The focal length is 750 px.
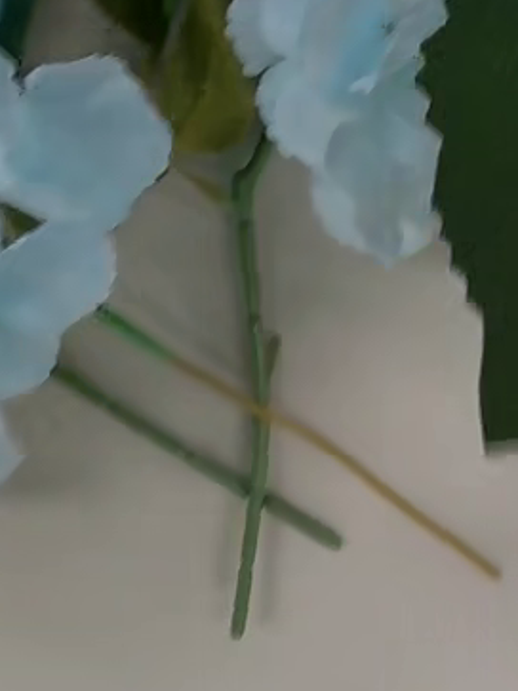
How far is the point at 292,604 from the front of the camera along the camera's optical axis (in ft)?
0.94

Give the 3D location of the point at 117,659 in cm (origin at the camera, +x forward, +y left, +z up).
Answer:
(32.3, 6.2, -13.6)

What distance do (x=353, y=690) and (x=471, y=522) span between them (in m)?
0.10

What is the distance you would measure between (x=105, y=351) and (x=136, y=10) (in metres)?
0.11

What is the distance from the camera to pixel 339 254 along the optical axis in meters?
0.23

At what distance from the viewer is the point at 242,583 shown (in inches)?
10.81

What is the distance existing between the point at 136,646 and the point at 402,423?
0.525 ft

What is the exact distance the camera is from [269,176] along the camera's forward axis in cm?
22.0

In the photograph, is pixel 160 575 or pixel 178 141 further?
pixel 160 575

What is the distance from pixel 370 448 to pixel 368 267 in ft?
0.21

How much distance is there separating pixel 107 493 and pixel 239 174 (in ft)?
0.45

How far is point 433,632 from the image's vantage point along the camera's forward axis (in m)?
0.28

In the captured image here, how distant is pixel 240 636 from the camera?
284 millimetres

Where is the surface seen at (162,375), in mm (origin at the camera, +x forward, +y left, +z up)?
(257, 33, -10)

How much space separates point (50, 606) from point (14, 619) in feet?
0.08

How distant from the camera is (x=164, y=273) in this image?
0.24 m

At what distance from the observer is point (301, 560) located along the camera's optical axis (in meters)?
0.28

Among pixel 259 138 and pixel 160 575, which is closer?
pixel 259 138

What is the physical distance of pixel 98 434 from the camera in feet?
0.90

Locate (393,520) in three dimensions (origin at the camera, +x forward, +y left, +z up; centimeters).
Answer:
(26.0, -4.6, -6.0)
